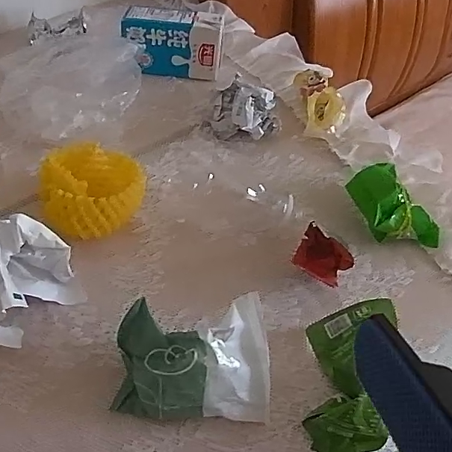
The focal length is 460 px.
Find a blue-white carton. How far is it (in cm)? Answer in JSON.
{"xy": [178, 41], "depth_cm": 45.9}
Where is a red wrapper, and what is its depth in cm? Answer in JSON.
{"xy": [323, 257], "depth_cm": 32.7}
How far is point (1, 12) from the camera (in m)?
0.540
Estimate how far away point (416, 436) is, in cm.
7.5
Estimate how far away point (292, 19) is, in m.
0.658
